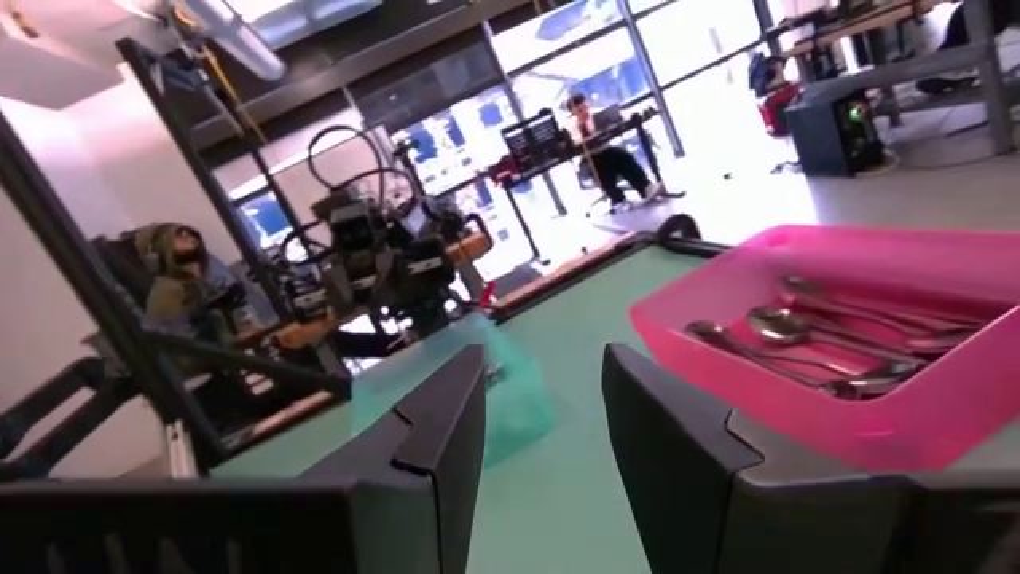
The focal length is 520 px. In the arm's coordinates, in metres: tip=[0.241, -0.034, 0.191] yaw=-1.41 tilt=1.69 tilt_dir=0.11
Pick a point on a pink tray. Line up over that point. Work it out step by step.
Pink tray: at (941, 270)
Spot straight below the gripper: below the picture
Error right in the picture ≈ 0.264 m
Error up in the picture ≈ 0.268 m
Picture right, in the arm's axes = (cos(yaw), sin(yaw)) = (cos(-1.41), sin(-1.41)) = (0.160, -0.987)
Picture up, in the arm's axes = (-sin(yaw), cos(yaw)) = (0.987, 0.160)
Move = error right × picture right + error up × picture up = 0.264 × (0.160, -0.987) + 0.268 × (0.987, 0.160) = (0.307, -0.218) m
Target = tip + move = (0.241, -0.034) + (0.307, -0.218) = (0.548, -0.252) m
Length of the move = √(0.307² + (-0.218)²) = 0.377 m
Lined up before the move (within 0.02 m)? 0.377 ≥ 0.02, so no
